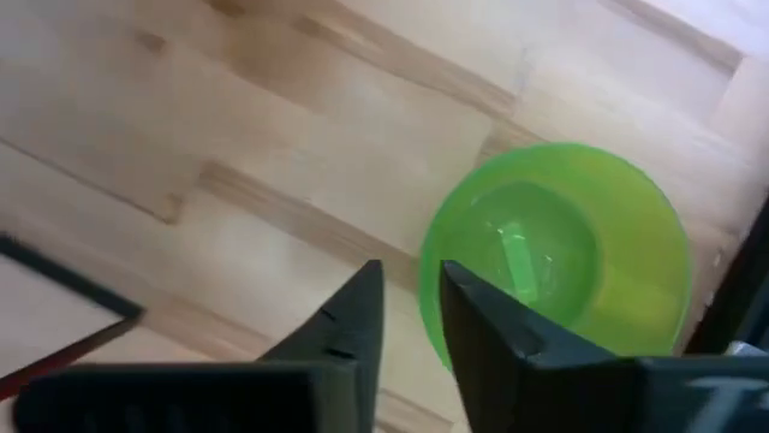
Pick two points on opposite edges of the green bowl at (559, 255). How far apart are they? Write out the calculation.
Physical size ~ 14.3 cm
Edge pixels: (419, 262), (688, 242)
Apparent size = sqrt((688 - 419)**2 + (262 - 242)**2) = 270 px
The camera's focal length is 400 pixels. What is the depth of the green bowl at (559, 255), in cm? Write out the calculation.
Depth = focal length * physical size / apparent size = 400 * 14.3 / 270 = 21.2 cm
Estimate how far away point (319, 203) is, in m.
0.209
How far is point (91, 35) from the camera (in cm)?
20.5
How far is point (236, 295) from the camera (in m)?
0.213
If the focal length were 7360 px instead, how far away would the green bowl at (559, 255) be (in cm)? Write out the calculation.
Depth = focal length * physical size / apparent size = 7360 * 14.3 / 270 = 389.8 cm
